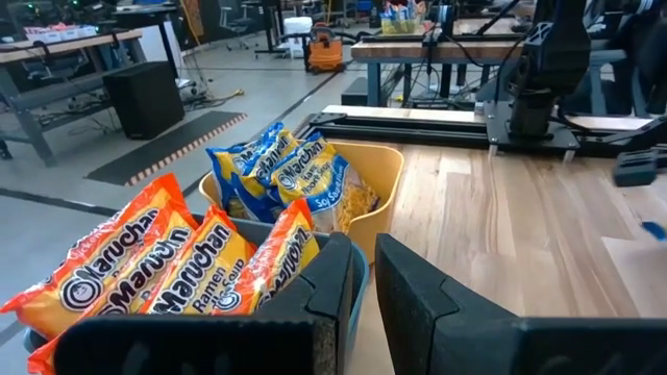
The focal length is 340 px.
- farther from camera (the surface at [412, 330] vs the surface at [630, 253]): The surface at [630, 253].
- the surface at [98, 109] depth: 10.7 ft.
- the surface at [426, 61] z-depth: 4.9 ft.
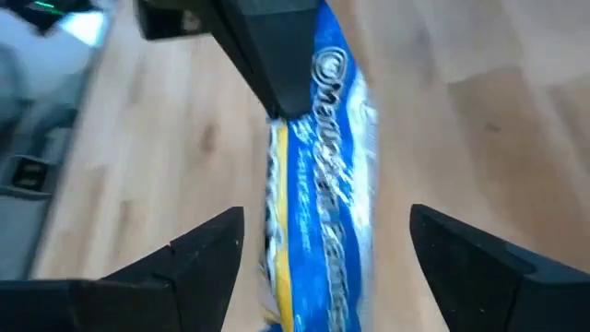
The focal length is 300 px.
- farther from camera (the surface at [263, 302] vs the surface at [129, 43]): The surface at [129, 43].
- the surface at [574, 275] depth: 0.2 ft.
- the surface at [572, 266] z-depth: 0.4 ft.
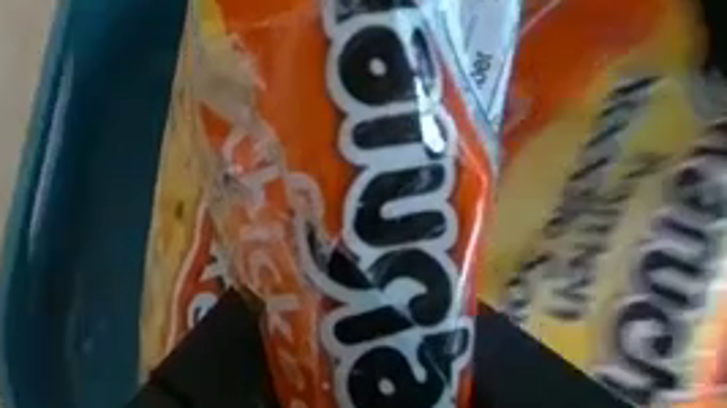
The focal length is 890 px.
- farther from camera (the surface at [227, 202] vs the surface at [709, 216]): The surface at [709, 216].
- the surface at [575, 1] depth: 0.7 ft.
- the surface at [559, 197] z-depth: 0.6 ft.
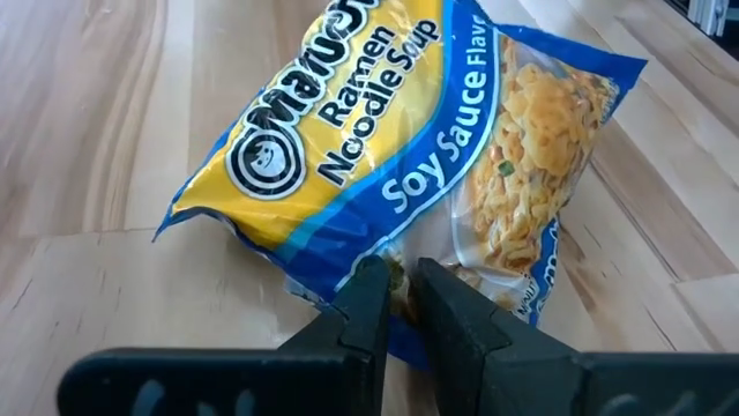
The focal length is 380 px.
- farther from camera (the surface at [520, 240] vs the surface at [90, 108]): The surface at [90, 108].
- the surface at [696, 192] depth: 0.6 ft.
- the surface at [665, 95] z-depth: 0.8 ft.
